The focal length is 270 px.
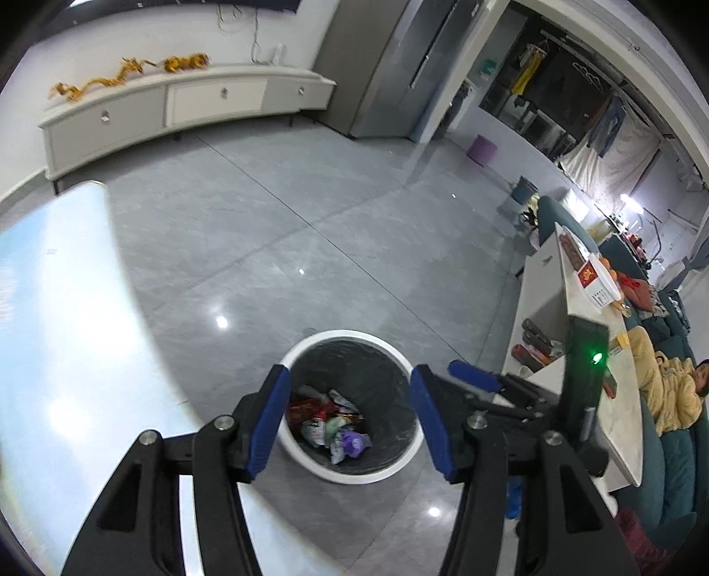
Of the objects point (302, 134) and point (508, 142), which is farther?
point (508, 142)

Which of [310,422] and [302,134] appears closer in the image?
[310,422]

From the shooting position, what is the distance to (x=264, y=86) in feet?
3.693

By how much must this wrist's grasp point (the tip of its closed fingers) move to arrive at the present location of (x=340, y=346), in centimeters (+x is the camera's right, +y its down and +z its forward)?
(-1.8, 4.6, 32.7)

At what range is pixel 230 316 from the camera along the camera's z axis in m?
0.666

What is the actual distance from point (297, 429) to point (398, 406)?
0.634ft

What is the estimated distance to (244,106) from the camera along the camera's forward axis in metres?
1.152

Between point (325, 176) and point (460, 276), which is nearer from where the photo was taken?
point (460, 276)

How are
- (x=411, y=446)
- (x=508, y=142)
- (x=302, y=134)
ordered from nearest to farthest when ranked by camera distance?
(x=411, y=446)
(x=302, y=134)
(x=508, y=142)

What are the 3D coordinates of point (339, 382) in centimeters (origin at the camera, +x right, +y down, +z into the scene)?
(-2.2, 16.8, 53.0)

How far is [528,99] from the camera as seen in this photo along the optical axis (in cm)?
211.8

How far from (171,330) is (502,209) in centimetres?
253.2

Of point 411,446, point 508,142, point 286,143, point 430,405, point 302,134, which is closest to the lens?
point 430,405

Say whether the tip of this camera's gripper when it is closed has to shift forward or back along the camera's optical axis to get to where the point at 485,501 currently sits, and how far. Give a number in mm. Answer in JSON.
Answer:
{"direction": "back", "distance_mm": 85}

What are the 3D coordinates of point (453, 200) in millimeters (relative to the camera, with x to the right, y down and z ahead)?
(705, -672, 1691)

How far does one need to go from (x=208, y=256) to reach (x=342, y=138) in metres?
1.410

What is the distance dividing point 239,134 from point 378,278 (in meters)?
1.194

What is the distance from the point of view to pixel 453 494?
557 mm

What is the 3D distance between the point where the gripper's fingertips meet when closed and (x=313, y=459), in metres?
0.261

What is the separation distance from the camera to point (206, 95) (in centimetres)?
91.2

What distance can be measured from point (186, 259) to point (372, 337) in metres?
0.618

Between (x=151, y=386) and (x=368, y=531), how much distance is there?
59.7 centimetres

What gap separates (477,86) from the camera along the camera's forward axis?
96.27 inches

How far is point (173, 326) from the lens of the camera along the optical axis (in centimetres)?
58.7

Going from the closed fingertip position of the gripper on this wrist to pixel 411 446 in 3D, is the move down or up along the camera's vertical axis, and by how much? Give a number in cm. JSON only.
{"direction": "down", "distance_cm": 18.6}

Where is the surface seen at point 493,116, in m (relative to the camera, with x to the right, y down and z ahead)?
(1.913, -2.436, 2.673)

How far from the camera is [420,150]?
215.5 centimetres
